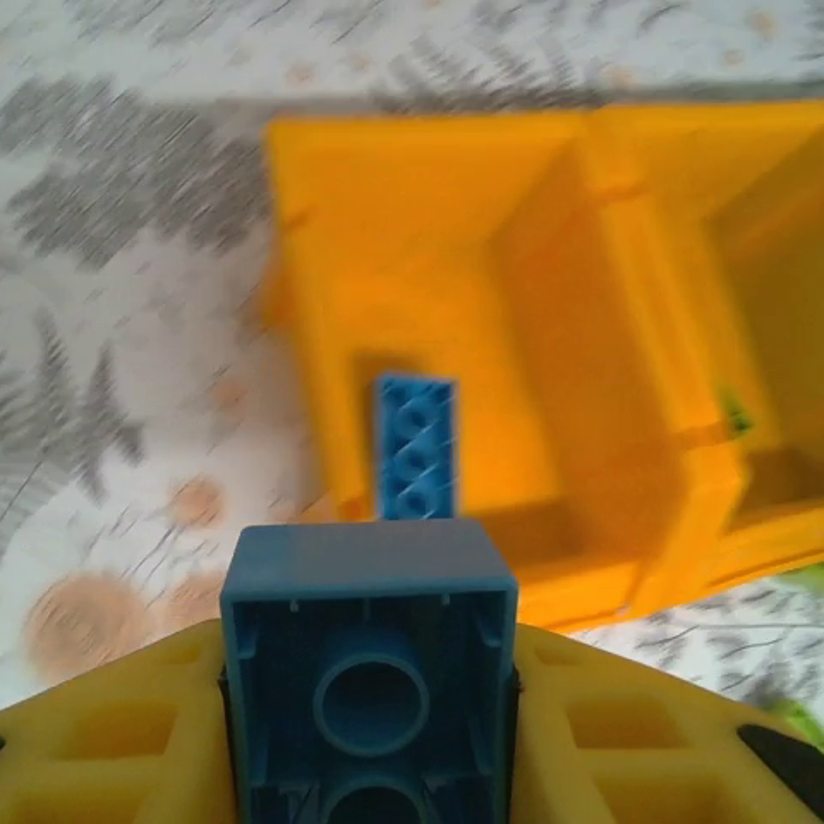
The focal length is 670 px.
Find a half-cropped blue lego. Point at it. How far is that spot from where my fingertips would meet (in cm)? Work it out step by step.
Where the fingertips would meet: pixel (368, 657), depth ~ 9.4 cm
Half-cropped blue lego: pixel (371, 630), depth ~ 7.9 cm
Forward = object depth - fingertip depth = 7.9 - 9.4 = -1.5 cm
Right of the fingertips ~ 0.0 cm
Down from the fingertips ~ -0.9 cm
Straight-line distance = sqrt(forward**2 + right**2 + down**2) = sqrt((-1.5)**2 + 0.0**2 + (-0.9)**2) = 1.7 cm
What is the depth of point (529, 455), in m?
0.28
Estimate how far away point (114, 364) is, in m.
0.26
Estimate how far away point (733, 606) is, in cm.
28.6
